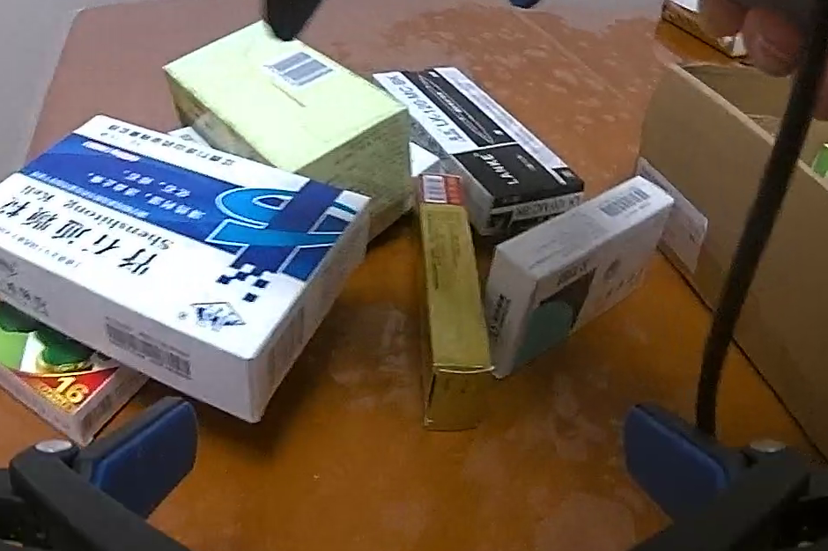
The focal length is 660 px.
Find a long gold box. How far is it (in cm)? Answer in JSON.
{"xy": [451, 291], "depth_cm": 27.8}
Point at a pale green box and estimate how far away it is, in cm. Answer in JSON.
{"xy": [288, 106], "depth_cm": 30.5}
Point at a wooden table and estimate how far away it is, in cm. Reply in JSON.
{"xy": [385, 485], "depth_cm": 24.4}
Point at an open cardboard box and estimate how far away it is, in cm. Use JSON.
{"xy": [816, 291], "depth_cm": 26.7}
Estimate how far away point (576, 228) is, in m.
0.287
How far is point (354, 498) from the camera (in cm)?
23.8
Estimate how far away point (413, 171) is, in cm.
35.2
